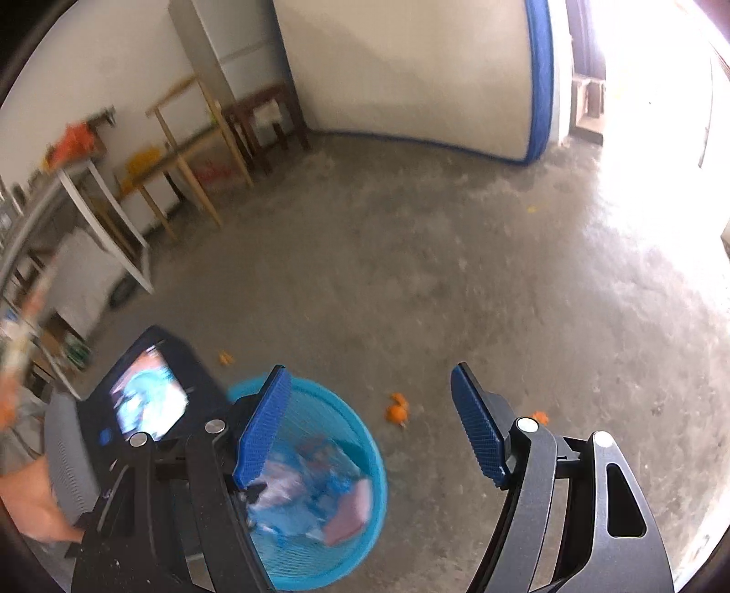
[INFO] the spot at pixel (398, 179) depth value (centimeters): 92.2
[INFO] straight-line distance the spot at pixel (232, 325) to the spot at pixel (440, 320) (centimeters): 52.5
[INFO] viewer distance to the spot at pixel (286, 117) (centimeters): 116.6
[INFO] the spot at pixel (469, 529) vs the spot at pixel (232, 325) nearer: spot at pixel (469, 529)
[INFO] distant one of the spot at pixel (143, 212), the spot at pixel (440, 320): spot at pixel (143, 212)
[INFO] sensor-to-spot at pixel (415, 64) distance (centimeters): 77.9
